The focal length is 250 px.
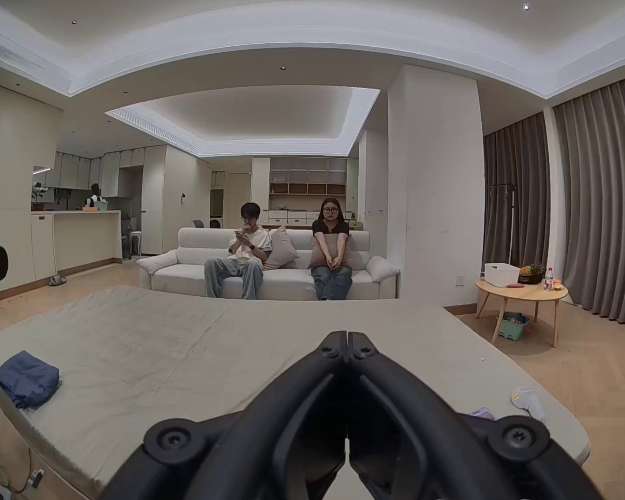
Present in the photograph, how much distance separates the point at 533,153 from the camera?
2.23 metres

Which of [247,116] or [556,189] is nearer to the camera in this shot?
[556,189]

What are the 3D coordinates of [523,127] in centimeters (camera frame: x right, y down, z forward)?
(288.7, -167.4, 232.9)

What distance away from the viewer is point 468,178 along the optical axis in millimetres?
1891

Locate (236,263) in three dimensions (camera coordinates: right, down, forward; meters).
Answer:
(-0.736, 0.136, 2.384)

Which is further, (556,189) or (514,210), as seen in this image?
(514,210)

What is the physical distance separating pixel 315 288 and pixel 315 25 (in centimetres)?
235.4

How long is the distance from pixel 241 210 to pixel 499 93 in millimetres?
3147

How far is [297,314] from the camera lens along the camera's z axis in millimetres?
1152

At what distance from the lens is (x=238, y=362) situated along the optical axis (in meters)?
0.73

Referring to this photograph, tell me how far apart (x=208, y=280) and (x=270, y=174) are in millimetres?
4323

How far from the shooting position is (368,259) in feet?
8.88

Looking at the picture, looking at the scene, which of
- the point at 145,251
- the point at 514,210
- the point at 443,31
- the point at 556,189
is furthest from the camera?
the point at 145,251

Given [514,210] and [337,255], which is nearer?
[337,255]

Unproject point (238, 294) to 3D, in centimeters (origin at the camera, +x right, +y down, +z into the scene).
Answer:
(-68.0, 40.6, 222.2)

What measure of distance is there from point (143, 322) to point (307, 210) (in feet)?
17.07

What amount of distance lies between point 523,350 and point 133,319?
2354mm

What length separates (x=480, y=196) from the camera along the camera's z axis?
1911mm

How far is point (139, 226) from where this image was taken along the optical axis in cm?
521.4

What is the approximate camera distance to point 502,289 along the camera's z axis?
4.867ft

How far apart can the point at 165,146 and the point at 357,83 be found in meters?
4.29

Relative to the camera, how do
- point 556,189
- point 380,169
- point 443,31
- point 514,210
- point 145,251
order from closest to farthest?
point 443,31 < point 556,189 < point 514,210 < point 380,169 < point 145,251

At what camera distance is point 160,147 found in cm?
451.8
